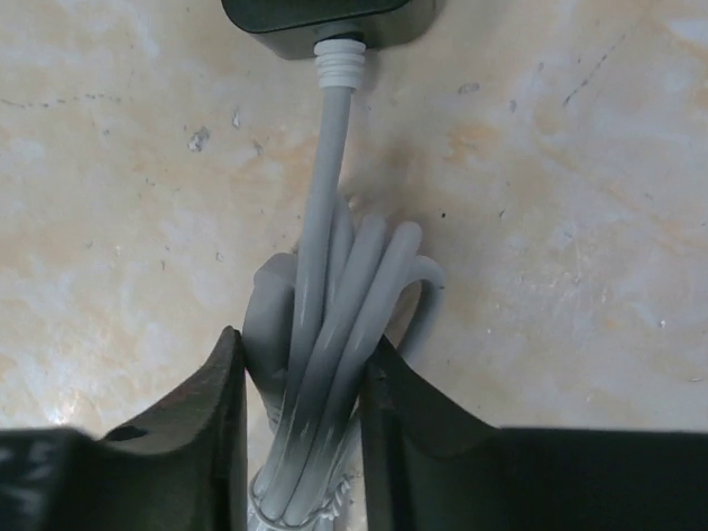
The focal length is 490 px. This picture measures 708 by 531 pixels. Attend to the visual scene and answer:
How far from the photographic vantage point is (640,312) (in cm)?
14.6

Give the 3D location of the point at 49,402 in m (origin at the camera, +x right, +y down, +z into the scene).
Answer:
(-0.129, 0.058, 0.198)

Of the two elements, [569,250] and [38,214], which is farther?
[38,214]

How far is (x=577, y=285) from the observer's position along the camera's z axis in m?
0.148

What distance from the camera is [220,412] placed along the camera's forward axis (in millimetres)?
82

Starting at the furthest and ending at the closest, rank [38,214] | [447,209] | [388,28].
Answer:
[38,214], [447,209], [388,28]

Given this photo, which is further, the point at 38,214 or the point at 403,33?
the point at 38,214

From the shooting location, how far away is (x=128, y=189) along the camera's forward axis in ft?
0.546

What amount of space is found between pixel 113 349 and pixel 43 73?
4.06 inches

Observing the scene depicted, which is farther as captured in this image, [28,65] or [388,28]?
[28,65]

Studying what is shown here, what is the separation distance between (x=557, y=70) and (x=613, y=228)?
47 millimetres

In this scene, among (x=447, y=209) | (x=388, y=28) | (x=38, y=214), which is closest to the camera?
(x=388, y=28)

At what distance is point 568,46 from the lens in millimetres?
132

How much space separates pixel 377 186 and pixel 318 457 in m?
0.080

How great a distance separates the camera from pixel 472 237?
0.491ft

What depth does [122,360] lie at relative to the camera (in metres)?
0.185

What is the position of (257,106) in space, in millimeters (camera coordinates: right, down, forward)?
(-31, -50, 151)

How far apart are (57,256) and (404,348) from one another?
13.5 centimetres

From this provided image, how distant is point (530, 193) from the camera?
143mm

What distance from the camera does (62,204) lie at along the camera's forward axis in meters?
0.173

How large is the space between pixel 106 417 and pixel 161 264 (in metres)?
0.075

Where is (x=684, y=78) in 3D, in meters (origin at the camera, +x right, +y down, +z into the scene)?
(0.086, -0.049, 0.130)

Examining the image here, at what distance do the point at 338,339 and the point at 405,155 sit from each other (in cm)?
6.0
